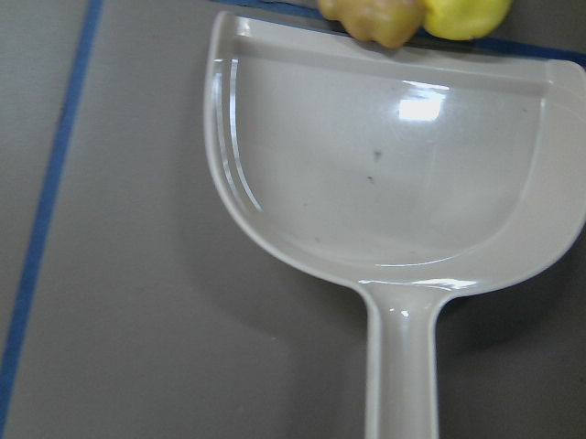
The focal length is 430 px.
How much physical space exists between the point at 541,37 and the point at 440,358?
232 millimetres

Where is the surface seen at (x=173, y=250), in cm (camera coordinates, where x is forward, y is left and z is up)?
(26.2, 7.4, -1.7)

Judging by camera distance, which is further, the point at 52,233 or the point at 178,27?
the point at 178,27

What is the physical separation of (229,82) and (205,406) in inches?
7.90

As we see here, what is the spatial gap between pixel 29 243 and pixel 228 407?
0.15 metres

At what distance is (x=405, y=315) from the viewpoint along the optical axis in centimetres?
23.1

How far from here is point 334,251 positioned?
0.27m

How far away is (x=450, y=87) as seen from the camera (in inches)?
11.19

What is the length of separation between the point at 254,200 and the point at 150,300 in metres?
0.09

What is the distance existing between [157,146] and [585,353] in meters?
0.30

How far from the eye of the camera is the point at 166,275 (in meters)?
0.26

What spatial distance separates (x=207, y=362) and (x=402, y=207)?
0.504 ft

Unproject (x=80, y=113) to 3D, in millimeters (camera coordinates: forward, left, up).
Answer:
(271, 136, 69)

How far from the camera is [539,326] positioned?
269 mm

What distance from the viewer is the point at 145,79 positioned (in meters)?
0.28

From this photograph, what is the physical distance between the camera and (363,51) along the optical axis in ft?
0.93

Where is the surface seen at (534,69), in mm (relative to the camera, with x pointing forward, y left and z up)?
(290, -164, 104)

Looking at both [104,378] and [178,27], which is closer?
[104,378]

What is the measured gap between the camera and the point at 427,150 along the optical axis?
278mm

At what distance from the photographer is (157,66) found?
0.28 meters
